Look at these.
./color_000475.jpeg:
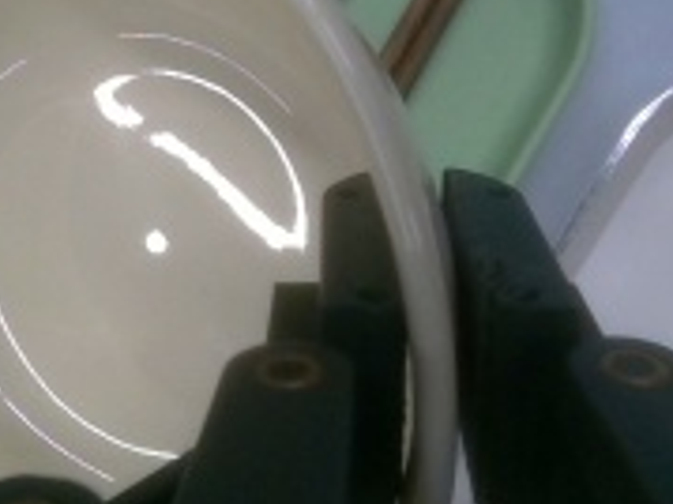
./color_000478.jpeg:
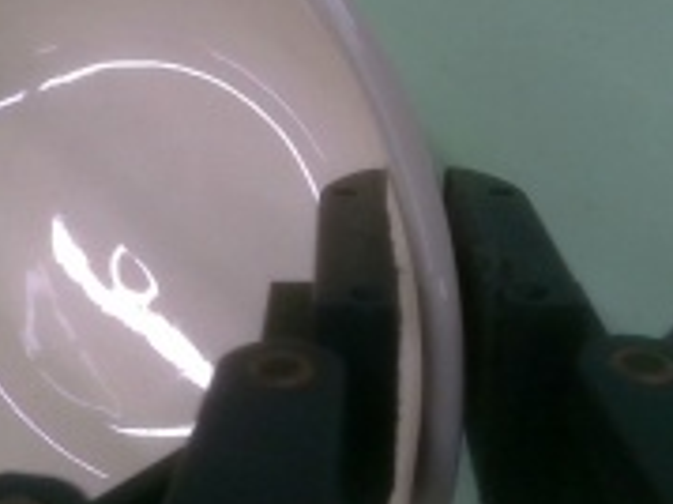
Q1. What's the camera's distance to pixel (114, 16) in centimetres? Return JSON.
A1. {"estimate_cm": 14}

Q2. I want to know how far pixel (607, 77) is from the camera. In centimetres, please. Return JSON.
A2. {"estimate_cm": 13}

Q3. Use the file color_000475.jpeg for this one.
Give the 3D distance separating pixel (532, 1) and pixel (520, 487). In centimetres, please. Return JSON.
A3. {"estimate_cm": 14}

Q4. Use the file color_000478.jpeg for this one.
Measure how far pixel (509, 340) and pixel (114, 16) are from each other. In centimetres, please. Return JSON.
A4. {"estimate_cm": 10}

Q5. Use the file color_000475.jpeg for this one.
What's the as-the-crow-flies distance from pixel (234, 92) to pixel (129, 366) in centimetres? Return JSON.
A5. {"estimate_cm": 6}

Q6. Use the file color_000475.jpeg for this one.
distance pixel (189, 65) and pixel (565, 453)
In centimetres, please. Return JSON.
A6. {"estimate_cm": 10}

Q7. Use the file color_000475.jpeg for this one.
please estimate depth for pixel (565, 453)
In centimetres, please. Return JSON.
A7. {"estimate_cm": 7}

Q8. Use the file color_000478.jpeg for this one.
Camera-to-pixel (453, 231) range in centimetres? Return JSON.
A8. {"estimate_cm": 9}

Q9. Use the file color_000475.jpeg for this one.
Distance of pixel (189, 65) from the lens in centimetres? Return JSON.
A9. {"estimate_cm": 14}

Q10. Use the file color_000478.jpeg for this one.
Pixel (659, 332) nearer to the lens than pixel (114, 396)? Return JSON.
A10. {"estimate": true}

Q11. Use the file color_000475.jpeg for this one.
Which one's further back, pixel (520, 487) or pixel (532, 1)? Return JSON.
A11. {"estimate": "pixel (532, 1)"}

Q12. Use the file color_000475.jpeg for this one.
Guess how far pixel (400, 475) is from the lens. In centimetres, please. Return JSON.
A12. {"estimate_cm": 8}

